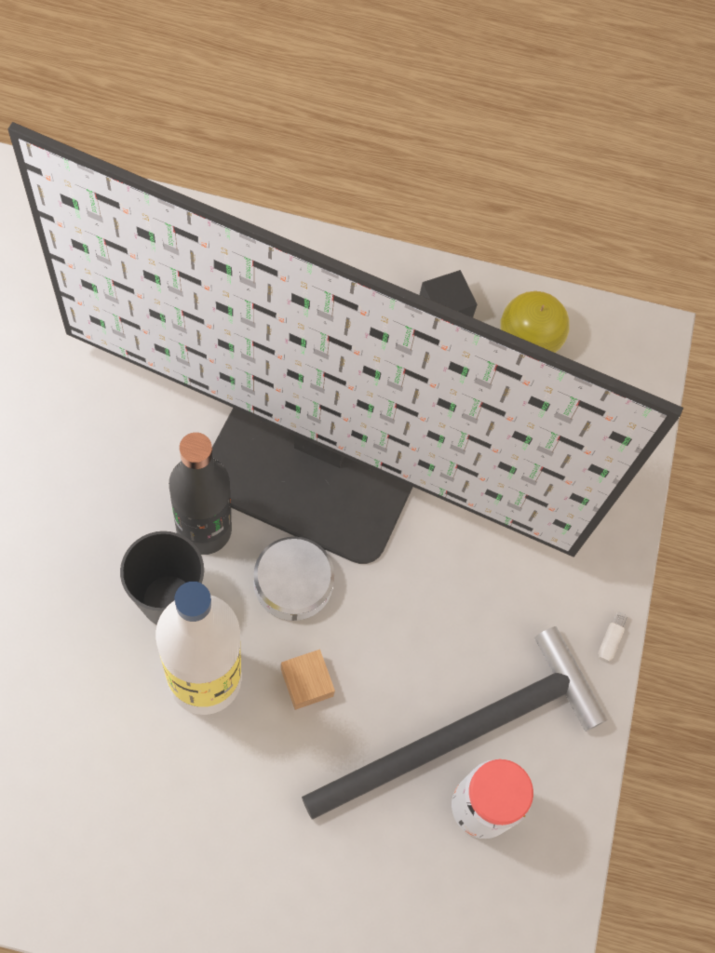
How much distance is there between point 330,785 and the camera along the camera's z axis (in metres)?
1.310

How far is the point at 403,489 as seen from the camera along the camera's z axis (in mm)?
1442

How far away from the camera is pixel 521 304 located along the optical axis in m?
1.472

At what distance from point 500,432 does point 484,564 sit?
11.17 inches

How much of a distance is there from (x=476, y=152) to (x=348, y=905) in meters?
1.608

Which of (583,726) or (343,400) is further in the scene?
(583,726)

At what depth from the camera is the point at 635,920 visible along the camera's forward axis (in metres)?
2.004

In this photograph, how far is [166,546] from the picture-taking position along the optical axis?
4.352ft

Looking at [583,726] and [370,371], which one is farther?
[583,726]

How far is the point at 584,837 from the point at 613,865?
0.759 metres

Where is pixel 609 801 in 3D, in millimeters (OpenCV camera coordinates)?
(259, 335, 1345)

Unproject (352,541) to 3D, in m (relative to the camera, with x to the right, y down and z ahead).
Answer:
(-0.006, 0.070, 1.416)

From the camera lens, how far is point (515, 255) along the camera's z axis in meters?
2.416

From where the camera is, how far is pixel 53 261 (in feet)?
4.138

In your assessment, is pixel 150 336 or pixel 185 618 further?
pixel 150 336

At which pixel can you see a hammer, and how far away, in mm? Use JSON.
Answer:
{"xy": [470, 727], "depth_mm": 1337}

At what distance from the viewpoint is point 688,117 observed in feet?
8.396

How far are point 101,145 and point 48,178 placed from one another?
1.383 meters

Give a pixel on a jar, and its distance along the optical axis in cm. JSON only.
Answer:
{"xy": [492, 798], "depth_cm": 122.4}
